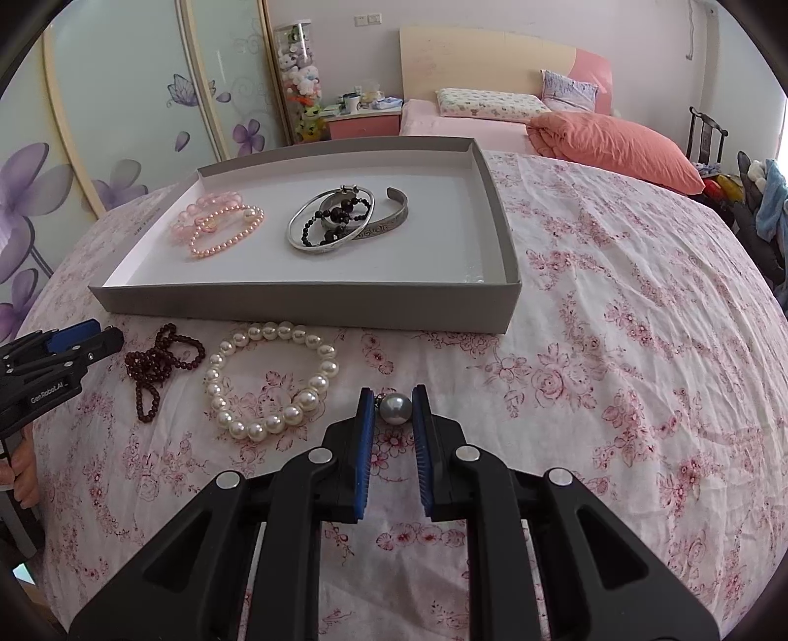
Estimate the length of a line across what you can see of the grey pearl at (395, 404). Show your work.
Real size: about 1.3 cm
Edge pixels: (395, 392), (395, 425)
Apparent size = 425 - 392 = 33 px
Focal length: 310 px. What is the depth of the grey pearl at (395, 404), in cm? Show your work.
Depth = focal length * real size / apparent size = 310 * 1.3 / 33 = 12.2 cm
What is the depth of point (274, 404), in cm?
13.1
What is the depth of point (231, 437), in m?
0.121
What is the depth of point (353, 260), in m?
0.189
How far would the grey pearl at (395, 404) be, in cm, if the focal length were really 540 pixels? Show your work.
Depth = focal length * real size / apparent size = 540 * 1.3 / 33 = 21.3 cm
